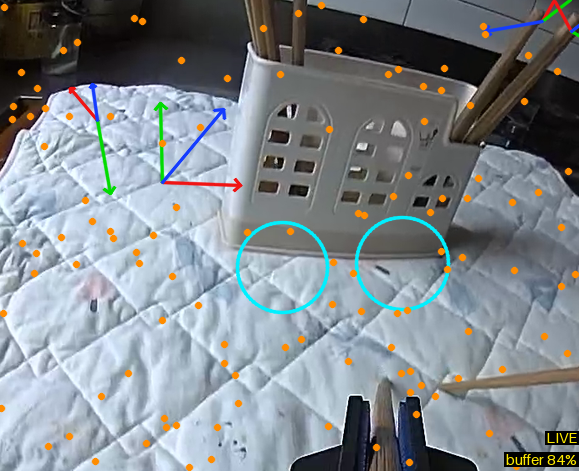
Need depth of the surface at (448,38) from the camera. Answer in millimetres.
1219mm

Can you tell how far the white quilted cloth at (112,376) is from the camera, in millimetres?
270mm

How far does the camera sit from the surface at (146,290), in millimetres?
337mm

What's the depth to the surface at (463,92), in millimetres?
420mm

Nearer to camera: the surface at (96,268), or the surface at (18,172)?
The surface at (96,268)

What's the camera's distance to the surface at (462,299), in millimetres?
393mm

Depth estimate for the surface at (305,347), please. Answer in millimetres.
319mm

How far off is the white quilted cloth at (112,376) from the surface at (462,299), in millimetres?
269mm

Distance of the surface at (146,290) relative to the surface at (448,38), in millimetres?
1148mm

